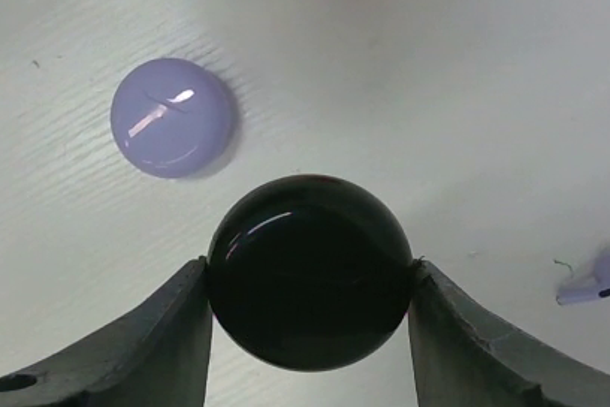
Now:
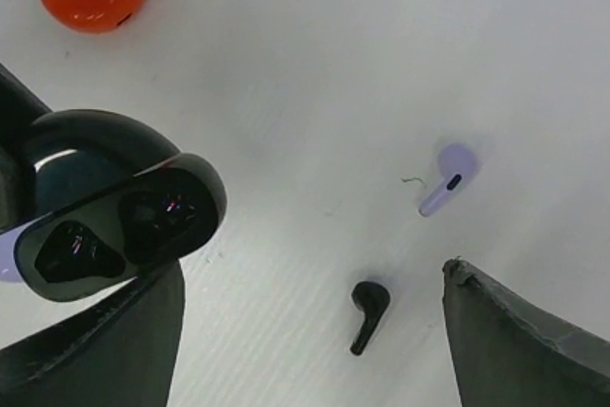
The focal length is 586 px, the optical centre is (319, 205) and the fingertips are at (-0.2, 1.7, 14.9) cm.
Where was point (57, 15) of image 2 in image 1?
out of view
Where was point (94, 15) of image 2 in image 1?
out of view
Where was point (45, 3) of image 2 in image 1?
out of view
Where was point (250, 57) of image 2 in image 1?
[473, 72]
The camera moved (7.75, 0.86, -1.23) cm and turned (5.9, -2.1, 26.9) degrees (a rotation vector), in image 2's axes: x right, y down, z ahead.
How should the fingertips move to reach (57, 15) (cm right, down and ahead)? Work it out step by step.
Same point in image 1: out of view, so can't triangulate
Depth by eye ≈ 24.9 cm
Right of the camera ≈ -11.3 cm
Down from the camera ≈ -8.1 cm
From the fingertips = (right, down, depth) - fingertips = (-11.3, -8.1, 24.9) - (-0.2, 1.7, 14.9) = (-11.1, -9.8, 10.0) cm
Between the fingers? no
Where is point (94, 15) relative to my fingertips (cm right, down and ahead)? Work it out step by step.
Same point in image 1: out of view, so can't triangulate
Depth by eye ≈ 24.6 cm
Right of the camera = (x - centre x) × depth / focal length = (94 - 319) × 24.6 / 586 = -9.4 cm
Down from the camera = (y - centre y) × depth / focal length = (15 - 205) × 24.6 / 586 = -8.0 cm
From the fingertips = (right, down, depth) - fingertips = (-9.4, -8.0, 24.6) - (-0.2, 1.7, 14.9) = (-9.2, -9.7, 9.7) cm
Between the fingers? no
